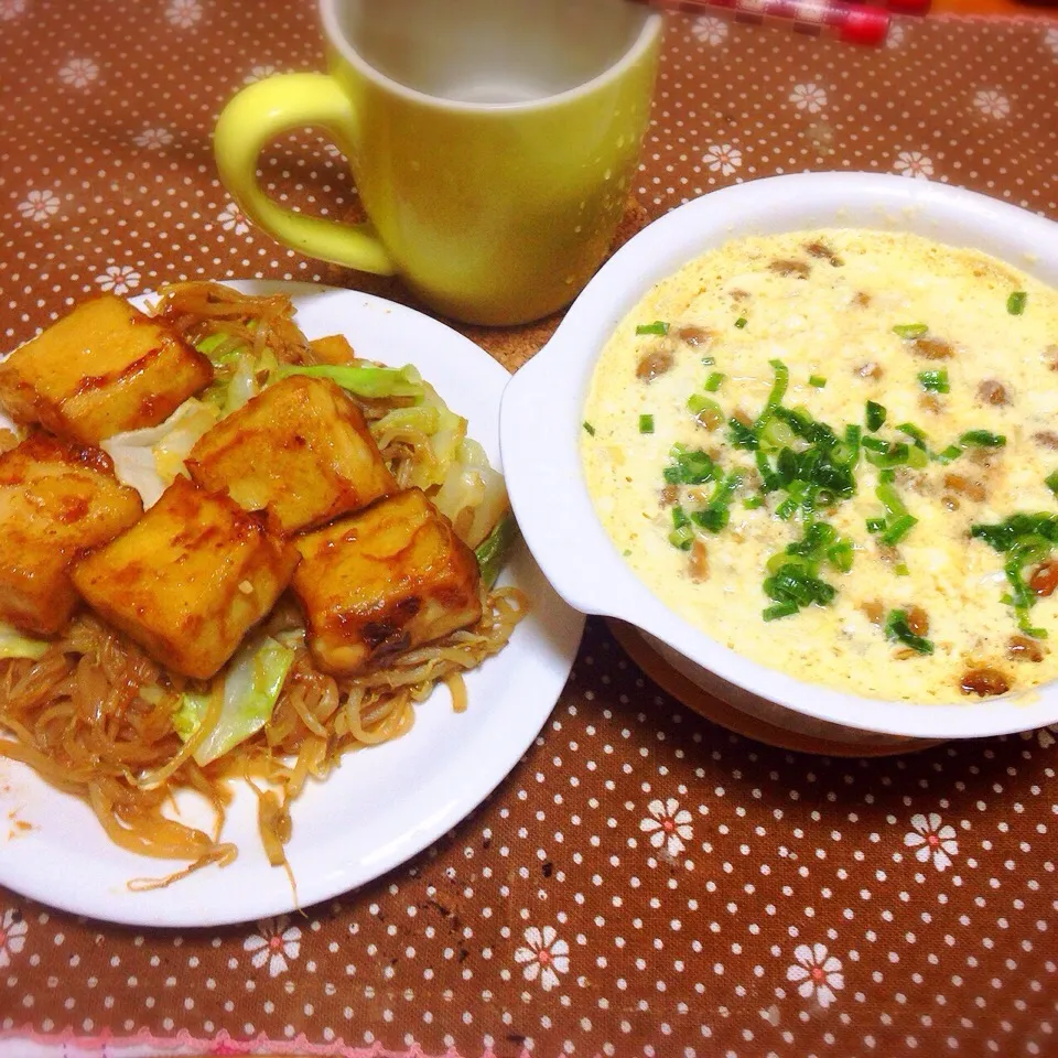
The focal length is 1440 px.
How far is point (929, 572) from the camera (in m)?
0.361
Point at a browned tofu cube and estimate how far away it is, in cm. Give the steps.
Position in the image: (187, 579)
Endpoints: (88, 603), (293, 550)
Size in pixels = sqrt((293 - 88)^2 + (603 - 550)^2) = 212 px
Real size: about 5.2 cm
Distance from the camera = focal length * real size / size in pixels = 1440 * 5.2 / 212 = 35.3 cm
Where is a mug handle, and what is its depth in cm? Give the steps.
Position in the image: (263, 127)
Endpoints: (252, 85), (345, 266)
Size in pixels = sqrt((345 - 252)^2 + (266 - 85)^2) = 203 px
Real size: about 5.5 cm
Distance from the camera = focal length * real size / size in pixels = 1440 * 5.5 / 203 = 39.0 cm
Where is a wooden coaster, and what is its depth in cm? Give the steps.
Position in the image: (742, 718)
Endpoints: (606, 622), (937, 744)
Size in pixels = sqrt((937 - 606)^2 + (744 - 622)^2) = 353 px
Real size: about 9.5 cm
Distance from the camera = focal length * real size / size in pixels = 1440 * 9.5 / 353 = 38.8 cm
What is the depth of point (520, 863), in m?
0.375
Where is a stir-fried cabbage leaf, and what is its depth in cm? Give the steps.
Position in the image: (238, 699)
Endpoints: (194, 757), (284, 647)
Size in pixels = sqrt((284 - 194)^2 + (757 - 647)^2) = 142 px
Real size: about 3.7 cm
Distance from the camera = focal length * real size / size in pixels = 1440 * 3.7 / 142 = 37.5 cm
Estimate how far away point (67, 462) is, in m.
0.378
